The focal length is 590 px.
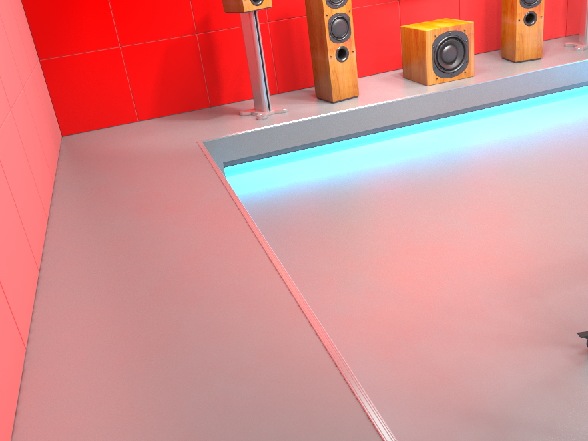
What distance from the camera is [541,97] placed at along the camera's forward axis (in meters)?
4.22

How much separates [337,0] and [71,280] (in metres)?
2.39

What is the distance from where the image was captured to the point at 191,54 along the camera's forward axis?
3.97m

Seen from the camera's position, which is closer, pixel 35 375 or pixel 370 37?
pixel 35 375

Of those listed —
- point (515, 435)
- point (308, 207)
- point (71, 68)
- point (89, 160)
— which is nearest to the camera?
point (515, 435)

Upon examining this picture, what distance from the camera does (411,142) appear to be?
12.1 feet

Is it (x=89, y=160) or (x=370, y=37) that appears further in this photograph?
(x=370, y=37)

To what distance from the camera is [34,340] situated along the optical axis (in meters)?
1.77

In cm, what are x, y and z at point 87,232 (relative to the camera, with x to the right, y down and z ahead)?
(-85, 5, 244)

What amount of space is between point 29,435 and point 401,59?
3.78m

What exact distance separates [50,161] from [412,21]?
2.75m

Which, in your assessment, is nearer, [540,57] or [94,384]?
[94,384]

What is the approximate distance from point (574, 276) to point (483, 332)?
1.59ft

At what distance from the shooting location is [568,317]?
76.0 inches

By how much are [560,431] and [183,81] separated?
3.25 metres

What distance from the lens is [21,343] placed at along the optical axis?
1691mm

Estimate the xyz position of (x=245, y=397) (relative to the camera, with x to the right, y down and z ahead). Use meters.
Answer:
(-0.11, 0.42, 1.43)

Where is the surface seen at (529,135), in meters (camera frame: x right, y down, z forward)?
(1.42, -0.51, 3.52)

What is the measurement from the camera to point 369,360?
1.87 metres

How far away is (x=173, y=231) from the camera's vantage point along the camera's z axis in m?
2.34

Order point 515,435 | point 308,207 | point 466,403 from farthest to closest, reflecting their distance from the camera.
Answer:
point 308,207 → point 466,403 → point 515,435

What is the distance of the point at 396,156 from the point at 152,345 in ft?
7.27

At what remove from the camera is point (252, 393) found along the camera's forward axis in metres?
1.44
